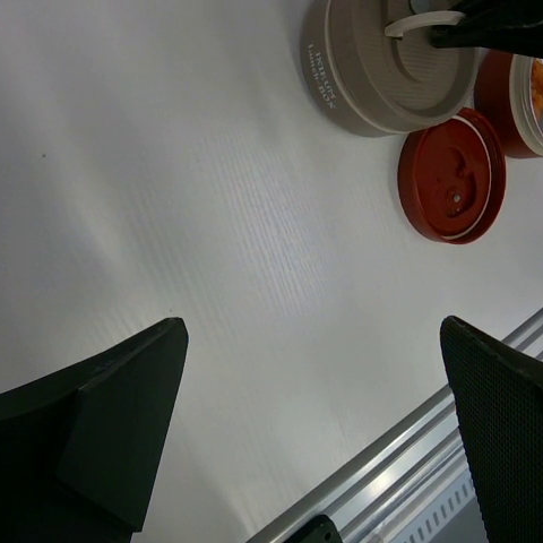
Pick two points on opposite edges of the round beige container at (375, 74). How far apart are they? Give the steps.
Physical size ≈ 12.4 cm
Edge pixels: (302, 68), (476, 68)
Size in pixels = 476 - 302 = 174 px
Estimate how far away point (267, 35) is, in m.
0.30
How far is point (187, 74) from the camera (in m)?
0.27
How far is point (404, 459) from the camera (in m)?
0.41
